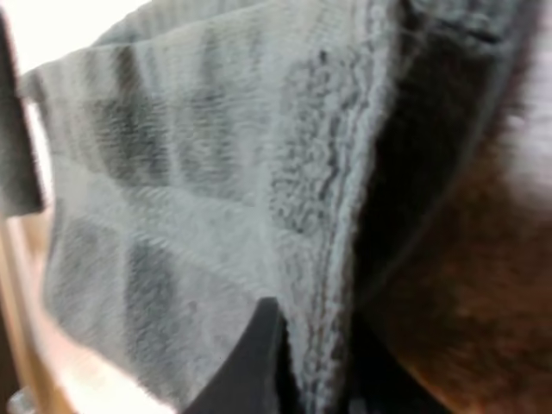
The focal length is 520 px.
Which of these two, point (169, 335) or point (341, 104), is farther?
point (169, 335)

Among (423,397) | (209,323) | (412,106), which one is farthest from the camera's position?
(209,323)

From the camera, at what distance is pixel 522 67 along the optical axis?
84mm

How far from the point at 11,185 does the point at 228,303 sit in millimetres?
307

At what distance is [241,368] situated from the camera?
0.081 metres

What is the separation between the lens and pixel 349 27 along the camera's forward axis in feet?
0.311

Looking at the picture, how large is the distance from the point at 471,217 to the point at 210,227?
0.083 m

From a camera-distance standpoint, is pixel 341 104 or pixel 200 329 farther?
pixel 200 329

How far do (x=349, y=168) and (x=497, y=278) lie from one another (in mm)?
34

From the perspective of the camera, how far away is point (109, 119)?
199 millimetres

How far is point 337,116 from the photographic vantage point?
98 millimetres

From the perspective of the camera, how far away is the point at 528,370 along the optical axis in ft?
0.316

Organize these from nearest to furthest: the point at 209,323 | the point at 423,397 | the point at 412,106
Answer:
the point at 423,397 < the point at 412,106 < the point at 209,323

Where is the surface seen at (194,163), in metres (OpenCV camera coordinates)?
(-0.026, -0.016, 0.158)

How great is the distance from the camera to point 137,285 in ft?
0.635

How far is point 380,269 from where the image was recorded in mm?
116

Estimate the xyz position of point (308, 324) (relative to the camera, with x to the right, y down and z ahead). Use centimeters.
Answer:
(0.5, 2.0, 9.7)

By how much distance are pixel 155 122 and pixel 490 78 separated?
0.113 metres

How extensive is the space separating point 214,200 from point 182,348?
55 millimetres

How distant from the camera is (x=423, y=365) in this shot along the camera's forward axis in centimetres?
11.6

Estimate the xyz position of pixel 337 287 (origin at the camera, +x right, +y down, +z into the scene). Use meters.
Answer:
(0.010, 0.013, 0.095)

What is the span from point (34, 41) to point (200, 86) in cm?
20.8

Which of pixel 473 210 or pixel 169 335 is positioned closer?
pixel 473 210
